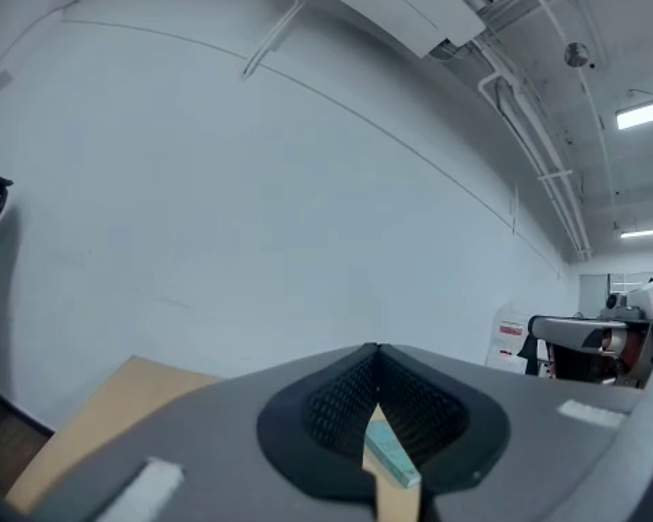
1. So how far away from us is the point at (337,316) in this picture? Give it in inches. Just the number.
36.0
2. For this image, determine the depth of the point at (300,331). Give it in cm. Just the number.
85.8
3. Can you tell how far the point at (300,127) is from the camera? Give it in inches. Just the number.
34.1
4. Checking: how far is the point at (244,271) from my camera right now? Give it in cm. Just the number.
79.5
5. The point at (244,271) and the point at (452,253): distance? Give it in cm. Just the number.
121.4
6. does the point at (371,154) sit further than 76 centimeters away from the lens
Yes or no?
yes
